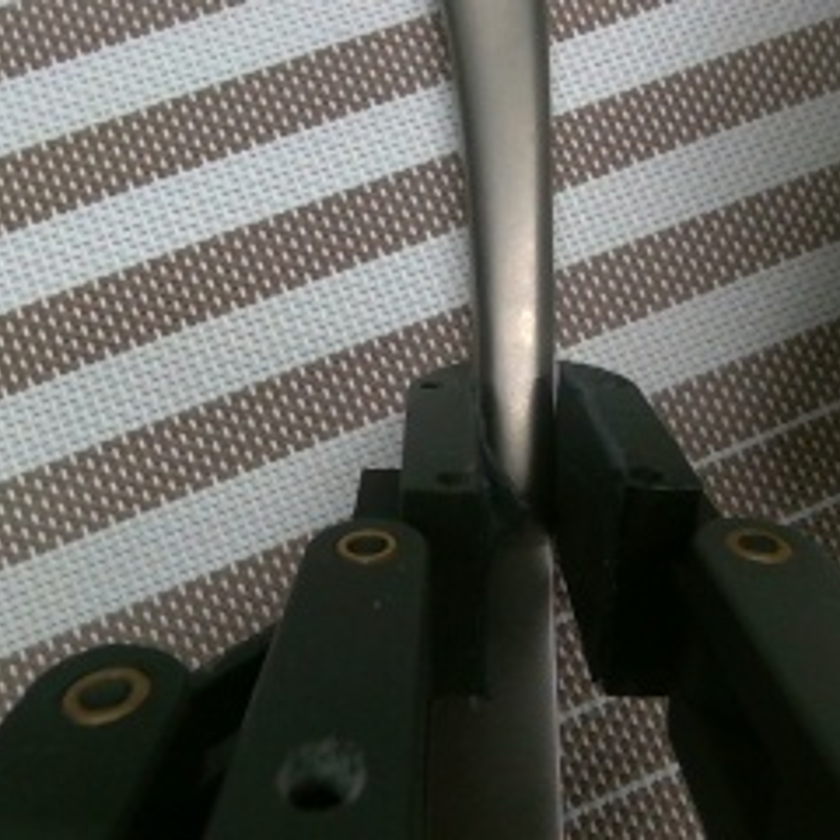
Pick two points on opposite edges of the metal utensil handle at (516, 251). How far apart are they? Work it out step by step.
Physical size ≈ 1.1 cm
Edge pixels: (473, 255), (550, 249)
Apparent size = √((550 - 473)² + (255 - 249)²) = 77 px
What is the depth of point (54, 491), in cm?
10.7
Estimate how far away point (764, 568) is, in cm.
6.8
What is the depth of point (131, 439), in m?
0.11
